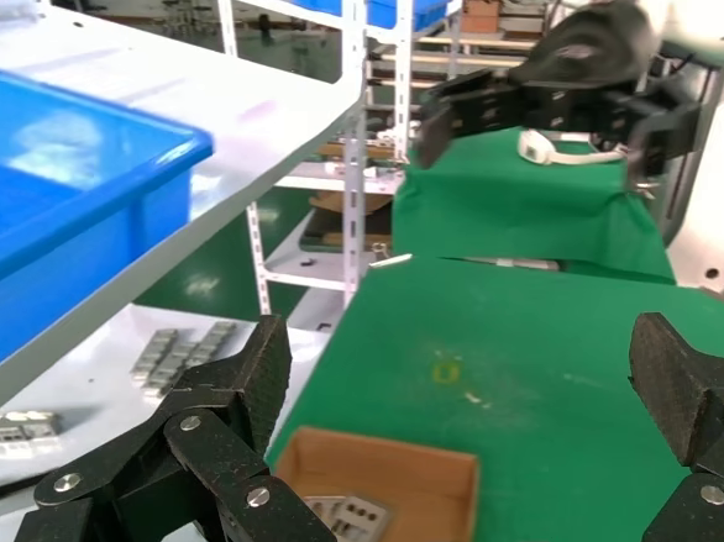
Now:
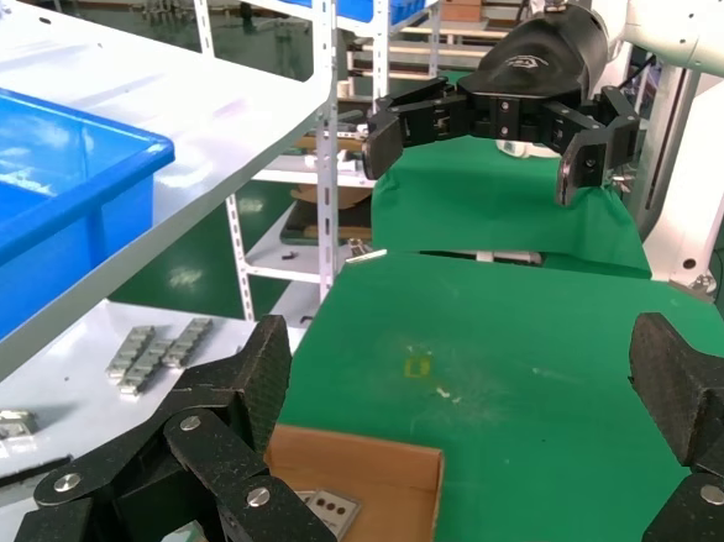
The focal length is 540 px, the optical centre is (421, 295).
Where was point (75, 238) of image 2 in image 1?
[117, 229]
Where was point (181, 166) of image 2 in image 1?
[216, 163]
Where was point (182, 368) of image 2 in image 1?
hidden
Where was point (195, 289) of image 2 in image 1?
[213, 295]
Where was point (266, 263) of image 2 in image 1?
[285, 269]
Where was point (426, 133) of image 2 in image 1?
[476, 124]
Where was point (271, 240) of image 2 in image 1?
[289, 247]
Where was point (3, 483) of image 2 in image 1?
[28, 484]
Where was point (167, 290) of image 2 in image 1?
[186, 296]
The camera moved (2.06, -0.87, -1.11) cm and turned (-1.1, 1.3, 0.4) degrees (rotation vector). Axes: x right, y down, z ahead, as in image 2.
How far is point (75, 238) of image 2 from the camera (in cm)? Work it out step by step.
In image 1: (117, 229)
Lens distortion: small
Corrected for the turn = (117, 229) rotated by (1.1, -1.3, -0.4) degrees = (99, 220)
Parallax in x = 99 - 75 = 24 px
Pixels from centre = 99 - 421 = -322 px
Depth = (focal length * move right - pixels from centre * move ahead) / parallax = (540 * 2.06 - (-322) * (-1.11)) / 24 = (1112.4 - 357.42) / 24 = 754.98 / 24 = 31.5 cm
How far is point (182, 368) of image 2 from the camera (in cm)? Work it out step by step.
In image 1: hidden, so can't triangulate
Depth by eye: about 83.3 cm
